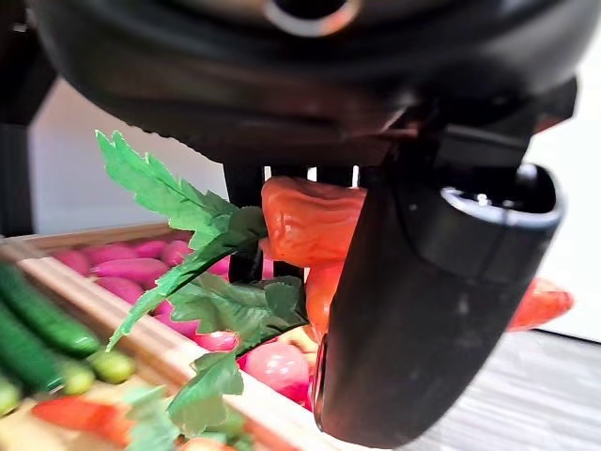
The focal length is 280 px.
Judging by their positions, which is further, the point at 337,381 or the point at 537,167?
the point at 337,381

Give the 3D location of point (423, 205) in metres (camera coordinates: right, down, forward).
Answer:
(0.020, -0.006, 0.054)

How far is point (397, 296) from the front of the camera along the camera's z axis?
61 millimetres

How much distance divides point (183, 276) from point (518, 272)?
0.12 m

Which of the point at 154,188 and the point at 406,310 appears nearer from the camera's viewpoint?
the point at 406,310

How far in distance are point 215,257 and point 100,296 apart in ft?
1.13

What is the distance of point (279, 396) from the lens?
0.894 feet

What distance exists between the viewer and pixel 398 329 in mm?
64

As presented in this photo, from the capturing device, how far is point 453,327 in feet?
0.20

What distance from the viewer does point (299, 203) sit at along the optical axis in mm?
90

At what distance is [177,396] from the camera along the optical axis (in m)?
0.12

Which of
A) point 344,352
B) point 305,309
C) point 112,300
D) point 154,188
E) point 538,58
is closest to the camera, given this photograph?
point 538,58

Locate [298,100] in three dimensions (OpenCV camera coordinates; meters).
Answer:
(-0.003, -0.025, 0.052)

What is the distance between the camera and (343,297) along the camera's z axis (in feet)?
0.24

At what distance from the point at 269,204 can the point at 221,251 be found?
0.04m

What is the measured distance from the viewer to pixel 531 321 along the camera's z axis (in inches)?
3.85

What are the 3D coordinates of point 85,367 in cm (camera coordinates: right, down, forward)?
(-24.1, 13.8, 30.1)

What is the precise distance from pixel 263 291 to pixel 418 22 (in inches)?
3.95

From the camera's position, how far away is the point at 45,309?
331mm

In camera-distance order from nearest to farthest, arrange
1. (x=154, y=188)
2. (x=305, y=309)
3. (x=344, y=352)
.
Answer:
1. (x=344, y=352)
2. (x=305, y=309)
3. (x=154, y=188)

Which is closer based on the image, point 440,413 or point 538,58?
point 538,58

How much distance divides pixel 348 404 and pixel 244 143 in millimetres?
76

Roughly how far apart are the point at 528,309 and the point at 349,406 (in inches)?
2.60
